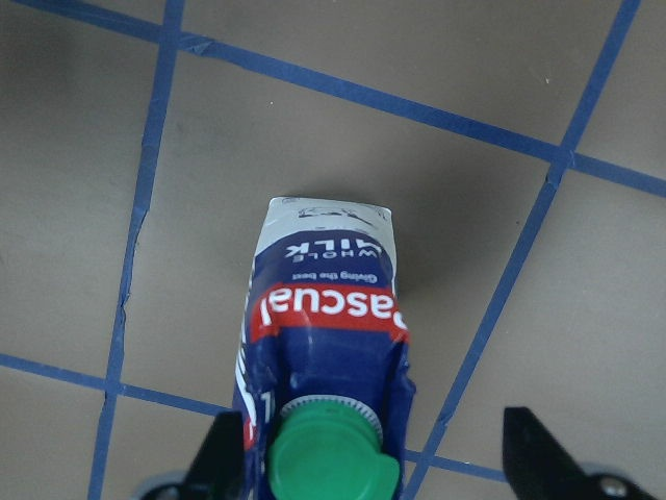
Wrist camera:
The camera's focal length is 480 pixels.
Q: Looking at this photo, what's the depth of the spot at pixel (542,306)?
A: It's about 0.323 m away.
Q: Estimate the true distance between the spot at pixel (378,114) and the spot at pixel (542,306).
A: 0.168 m or so.
Q: does the spot at pixel (343,458) sit further than 0.06 m away from the lens
Return a boolean.
A: True
Q: Tell me how far into the scene the spot at pixel (590,275) sits, measured from the camera.
A: 0.315 m or so.
Q: the depth at the spot at pixel (17,279)?
A: I'd say 0.315 m.
Q: I need the actual distance from the spot at pixel (17,279) to the spot at pixel (545,468), not the on-screen one.
A: I'd say 0.328 m.
